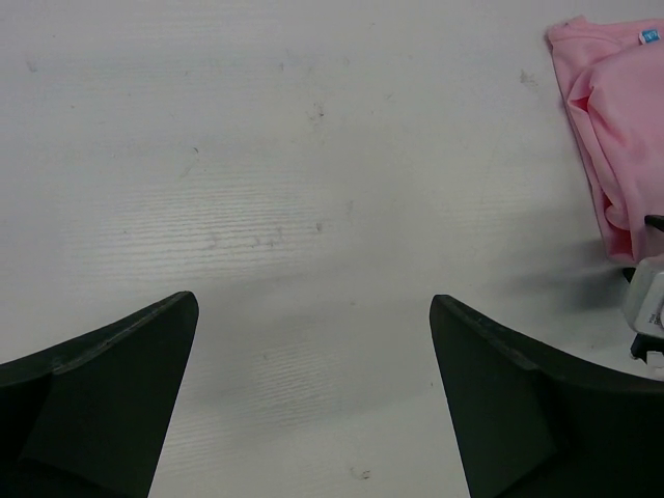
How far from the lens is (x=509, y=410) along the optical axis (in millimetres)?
87

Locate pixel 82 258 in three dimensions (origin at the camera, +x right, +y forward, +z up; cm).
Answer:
(-16.0, 26.3, -0.2)

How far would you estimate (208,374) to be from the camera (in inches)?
11.00

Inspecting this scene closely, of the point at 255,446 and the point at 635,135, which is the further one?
the point at 635,135

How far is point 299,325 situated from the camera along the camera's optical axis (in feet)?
0.970

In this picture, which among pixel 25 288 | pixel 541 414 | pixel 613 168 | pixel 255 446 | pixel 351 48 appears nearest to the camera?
pixel 541 414

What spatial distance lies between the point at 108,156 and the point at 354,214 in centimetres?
17.5

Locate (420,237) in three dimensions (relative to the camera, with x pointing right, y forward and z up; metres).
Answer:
(0.074, 0.322, 0.015)

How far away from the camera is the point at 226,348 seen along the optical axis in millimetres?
283

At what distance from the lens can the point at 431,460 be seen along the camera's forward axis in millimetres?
318

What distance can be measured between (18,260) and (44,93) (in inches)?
4.30

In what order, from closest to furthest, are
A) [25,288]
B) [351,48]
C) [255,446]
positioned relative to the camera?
[25,288]
[255,446]
[351,48]

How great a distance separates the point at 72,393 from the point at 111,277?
0.687ft

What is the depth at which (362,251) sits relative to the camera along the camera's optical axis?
0.309m

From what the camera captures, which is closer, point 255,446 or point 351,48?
point 255,446

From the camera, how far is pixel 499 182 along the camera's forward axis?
34.2 centimetres

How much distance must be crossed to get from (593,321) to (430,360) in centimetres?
16.6

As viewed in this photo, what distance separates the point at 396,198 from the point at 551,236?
149 mm

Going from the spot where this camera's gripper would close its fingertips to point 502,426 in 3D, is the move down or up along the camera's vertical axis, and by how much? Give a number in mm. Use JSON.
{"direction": "down", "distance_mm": 22}

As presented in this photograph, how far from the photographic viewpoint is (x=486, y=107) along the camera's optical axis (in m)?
0.341

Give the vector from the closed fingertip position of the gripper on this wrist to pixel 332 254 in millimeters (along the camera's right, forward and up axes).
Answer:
(9, 154, 18)

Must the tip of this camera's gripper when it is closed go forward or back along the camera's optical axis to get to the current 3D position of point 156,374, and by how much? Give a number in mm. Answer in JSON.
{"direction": "back", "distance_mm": 32}

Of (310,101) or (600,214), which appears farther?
(600,214)

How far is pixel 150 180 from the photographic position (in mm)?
274

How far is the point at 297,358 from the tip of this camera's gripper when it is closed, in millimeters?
157

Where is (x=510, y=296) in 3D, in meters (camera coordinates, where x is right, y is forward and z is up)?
(0.155, 0.341, -0.034)

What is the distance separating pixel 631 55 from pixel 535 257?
194mm
